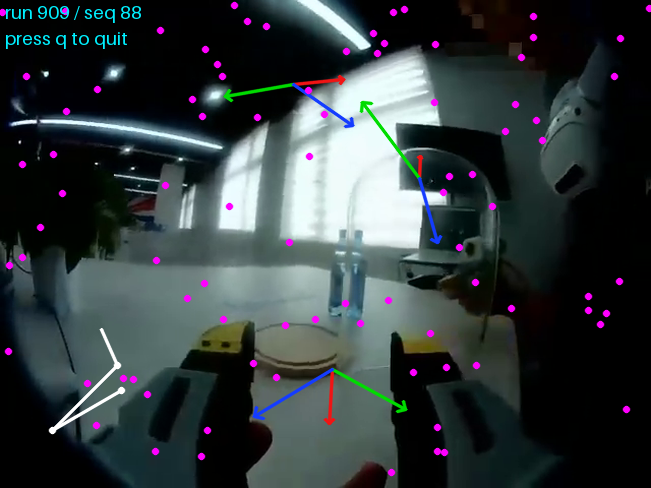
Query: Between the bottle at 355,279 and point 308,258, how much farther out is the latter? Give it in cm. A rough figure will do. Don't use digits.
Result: one hundred sixty-six centimetres
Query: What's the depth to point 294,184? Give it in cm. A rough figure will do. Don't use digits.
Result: two hundred forty-one centimetres
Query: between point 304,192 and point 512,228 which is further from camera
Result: point 304,192
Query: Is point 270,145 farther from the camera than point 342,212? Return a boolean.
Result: true
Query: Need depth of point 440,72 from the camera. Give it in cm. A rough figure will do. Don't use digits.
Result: one hundred nineteen centimetres
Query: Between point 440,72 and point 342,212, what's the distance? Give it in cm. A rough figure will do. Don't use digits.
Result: one hundred fifty-four centimetres
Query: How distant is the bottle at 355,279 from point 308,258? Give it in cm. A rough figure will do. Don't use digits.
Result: one hundred sixty-nine centimetres
